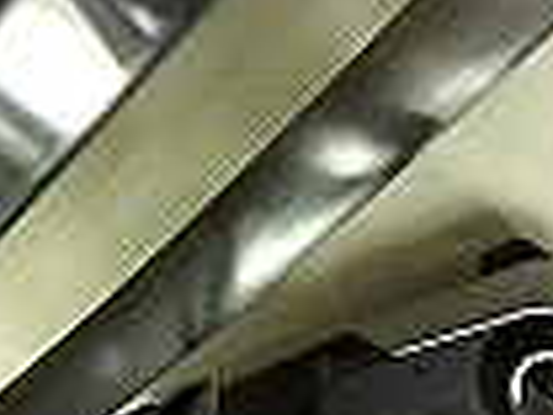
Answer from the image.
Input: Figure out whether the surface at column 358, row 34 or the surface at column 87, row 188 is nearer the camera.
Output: The surface at column 358, row 34.
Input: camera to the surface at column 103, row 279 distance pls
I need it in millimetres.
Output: 863 millimeters.
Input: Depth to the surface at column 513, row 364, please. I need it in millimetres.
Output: 325 millimeters.
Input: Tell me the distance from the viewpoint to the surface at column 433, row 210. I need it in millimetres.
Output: 631 millimeters.
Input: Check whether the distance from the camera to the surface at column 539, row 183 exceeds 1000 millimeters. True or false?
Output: False.
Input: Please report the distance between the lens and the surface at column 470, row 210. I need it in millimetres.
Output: 613 millimeters.
